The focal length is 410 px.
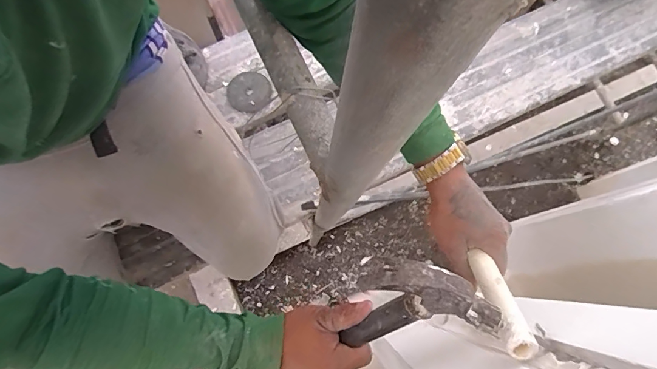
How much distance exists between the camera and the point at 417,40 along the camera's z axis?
4.15 inches

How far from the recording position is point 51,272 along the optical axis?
1.333 ft

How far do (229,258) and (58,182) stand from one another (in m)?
0.268

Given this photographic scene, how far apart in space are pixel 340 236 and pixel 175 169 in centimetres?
193.3

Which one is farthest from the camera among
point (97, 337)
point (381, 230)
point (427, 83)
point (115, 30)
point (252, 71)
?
point (381, 230)

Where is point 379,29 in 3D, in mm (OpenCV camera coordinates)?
(14, -42, 112)

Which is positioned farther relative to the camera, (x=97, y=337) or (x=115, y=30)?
(x=97, y=337)

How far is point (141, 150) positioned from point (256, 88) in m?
0.373

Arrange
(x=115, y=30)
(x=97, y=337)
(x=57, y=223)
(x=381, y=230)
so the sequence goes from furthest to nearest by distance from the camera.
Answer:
1. (x=381, y=230)
2. (x=57, y=223)
3. (x=97, y=337)
4. (x=115, y=30)

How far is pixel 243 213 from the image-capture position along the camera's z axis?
657 millimetres

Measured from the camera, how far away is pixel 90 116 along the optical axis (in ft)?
1.274

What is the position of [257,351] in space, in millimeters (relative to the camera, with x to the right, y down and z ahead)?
(-74, 174, 428)

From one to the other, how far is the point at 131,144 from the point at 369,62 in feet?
1.677

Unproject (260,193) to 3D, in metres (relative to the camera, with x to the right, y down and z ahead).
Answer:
(-0.112, 0.014, 0.674)

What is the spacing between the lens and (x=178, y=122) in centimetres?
57.0

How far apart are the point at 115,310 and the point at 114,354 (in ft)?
0.138

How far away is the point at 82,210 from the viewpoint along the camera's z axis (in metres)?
0.567

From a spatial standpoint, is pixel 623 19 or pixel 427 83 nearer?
pixel 427 83

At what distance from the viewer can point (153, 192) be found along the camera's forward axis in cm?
58.6

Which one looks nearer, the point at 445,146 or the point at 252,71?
the point at 445,146

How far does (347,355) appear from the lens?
1.401 feet

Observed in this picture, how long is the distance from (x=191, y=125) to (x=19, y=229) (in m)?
0.262

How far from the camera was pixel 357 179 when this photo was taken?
27.3cm
